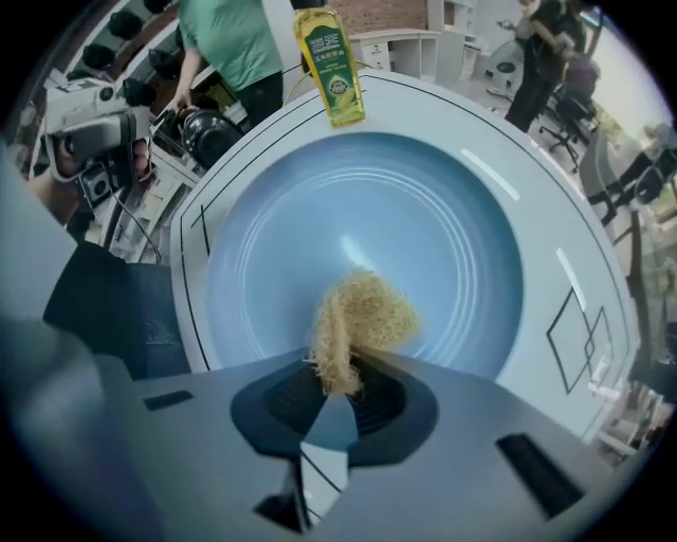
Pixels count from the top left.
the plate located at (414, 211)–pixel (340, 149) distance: 3.5 in
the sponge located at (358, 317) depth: 4.4 in
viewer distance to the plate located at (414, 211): 4.5 in
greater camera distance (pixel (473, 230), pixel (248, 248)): Pixel (248, 248)
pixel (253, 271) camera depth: 5.8 in
